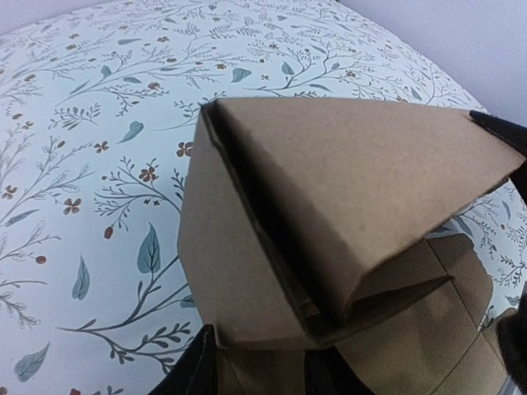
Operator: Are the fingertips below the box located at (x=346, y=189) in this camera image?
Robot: Yes.
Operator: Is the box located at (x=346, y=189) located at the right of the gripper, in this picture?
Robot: Yes.
